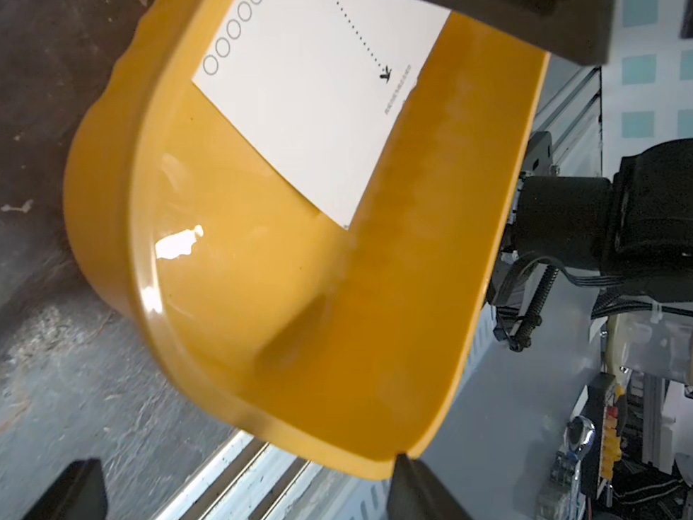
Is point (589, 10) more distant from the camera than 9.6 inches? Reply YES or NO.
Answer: NO
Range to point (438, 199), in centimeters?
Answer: 23
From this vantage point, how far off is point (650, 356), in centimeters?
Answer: 77
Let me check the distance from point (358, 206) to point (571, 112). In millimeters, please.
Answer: 401
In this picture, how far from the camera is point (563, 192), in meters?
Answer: 0.37
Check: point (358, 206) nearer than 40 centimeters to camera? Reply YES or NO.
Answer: YES
